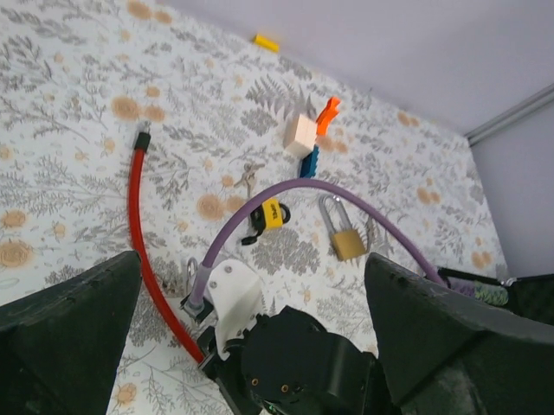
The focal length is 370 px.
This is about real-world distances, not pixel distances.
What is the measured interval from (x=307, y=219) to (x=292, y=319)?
36.7cm

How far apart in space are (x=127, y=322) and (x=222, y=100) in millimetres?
529

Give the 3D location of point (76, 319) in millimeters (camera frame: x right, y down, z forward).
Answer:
(-52, 29, 92)

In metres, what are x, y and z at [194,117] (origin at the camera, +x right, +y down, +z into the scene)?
(-0.128, -0.139, 0.567)

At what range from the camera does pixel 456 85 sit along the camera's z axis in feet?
2.843

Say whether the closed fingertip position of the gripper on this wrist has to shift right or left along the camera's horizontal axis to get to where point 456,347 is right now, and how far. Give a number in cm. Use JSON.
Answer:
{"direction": "right", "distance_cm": 4.9}

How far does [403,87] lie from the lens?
86.4cm

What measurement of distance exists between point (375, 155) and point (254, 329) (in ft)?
1.956

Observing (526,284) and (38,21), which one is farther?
(526,284)

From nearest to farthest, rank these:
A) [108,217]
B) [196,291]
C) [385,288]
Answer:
[385,288] → [196,291] → [108,217]

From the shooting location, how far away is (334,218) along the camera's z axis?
0.638 metres

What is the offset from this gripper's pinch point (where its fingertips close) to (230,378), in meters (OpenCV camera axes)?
(-0.029, 0.125, 0.163)

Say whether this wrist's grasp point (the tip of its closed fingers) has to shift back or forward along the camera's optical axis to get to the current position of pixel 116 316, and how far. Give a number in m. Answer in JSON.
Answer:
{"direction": "back", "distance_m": 0.030}

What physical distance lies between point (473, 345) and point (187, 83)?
0.586m

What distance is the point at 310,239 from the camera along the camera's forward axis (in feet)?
1.943

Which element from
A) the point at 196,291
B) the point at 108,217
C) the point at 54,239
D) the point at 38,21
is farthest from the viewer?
the point at 38,21

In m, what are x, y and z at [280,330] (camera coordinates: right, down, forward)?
(0.002, 0.081, 0.244)

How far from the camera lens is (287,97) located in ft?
2.308

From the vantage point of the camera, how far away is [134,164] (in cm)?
47.3

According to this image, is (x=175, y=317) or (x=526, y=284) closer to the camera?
(x=175, y=317)

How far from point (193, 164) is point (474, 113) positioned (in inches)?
30.29

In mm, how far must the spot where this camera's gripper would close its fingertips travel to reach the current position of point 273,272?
388

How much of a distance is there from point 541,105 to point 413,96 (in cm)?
30.3

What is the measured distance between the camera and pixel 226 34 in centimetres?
68.5

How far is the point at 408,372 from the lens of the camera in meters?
0.106

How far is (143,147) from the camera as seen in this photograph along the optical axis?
0.483 meters
